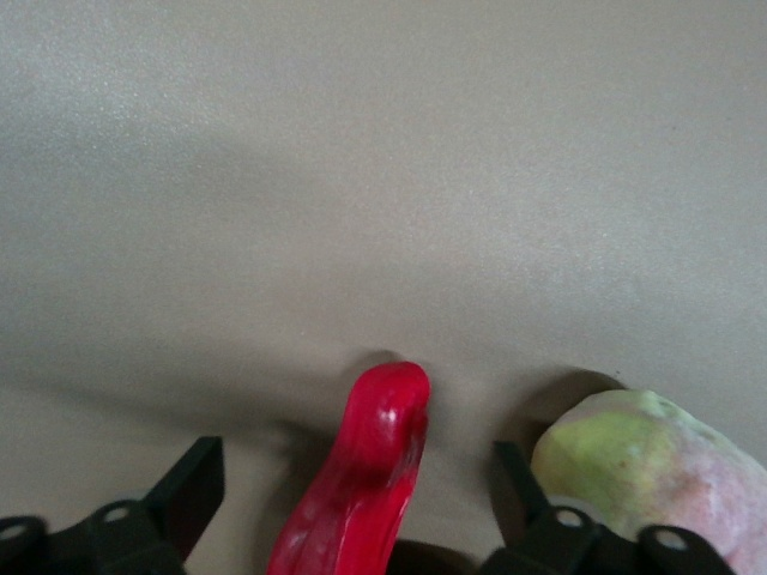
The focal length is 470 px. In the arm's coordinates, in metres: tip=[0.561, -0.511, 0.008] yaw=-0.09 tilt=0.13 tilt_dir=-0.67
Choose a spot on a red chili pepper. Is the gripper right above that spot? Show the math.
Red chili pepper: at (360, 479)
Spot straight below the gripper: (358, 468)
Offset right in the picture ≈ -0.001 m
Offset up in the picture ≈ 0.006 m (measured parallel to the ground, though from here the point appears below the landing spot)
Picture right, in the arm's axes = (cos(yaw), sin(yaw)) = (cos(-0.09), sin(-0.09)) = (0.996, -0.090)
Picture up, in the arm's axes = (-sin(yaw), cos(yaw)) = (0.090, 0.996)
Move = offset right × picture right + offset up × picture up = -0.001 × (0.996, -0.090) + 0.006 × (0.090, 0.996) = (0.000, 0.006) m
Target = tip + move = (0.561, -0.511) + (0.000, 0.006) = (0.561, -0.505) m
Length of the move = √(0.000² + 0.006²) = 0.006 m
Lined up (within 0.02 m)? 0.006 < 0.02, so yes
